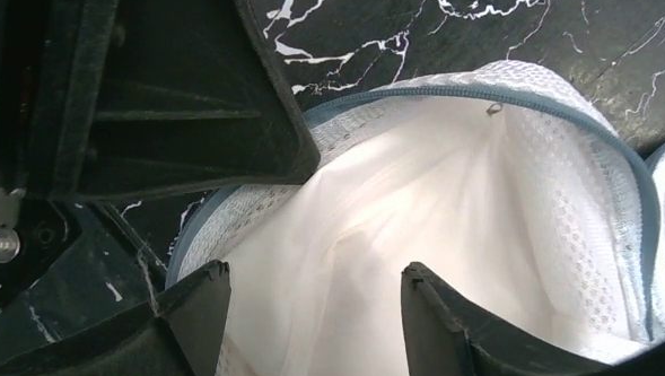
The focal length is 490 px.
closer to viewer the spot at pixel (379, 273) vs the spot at pixel (19, 155):
the spot at pixel (19, 155)
deeper object, the spot at pixel (475, 32) vs the spot at pixel (366, 134):
the spot at pixel (475, 32)
the spot at pixel (475, 32)–the spot at pixel (379, 273) distance:
5.5 inches
3D dist the spot at pixel (244, 18) to the spot at pixel (366, 134):
2.6 inches
camera depth of the spot at pixel (244, 18):
4.5 inches
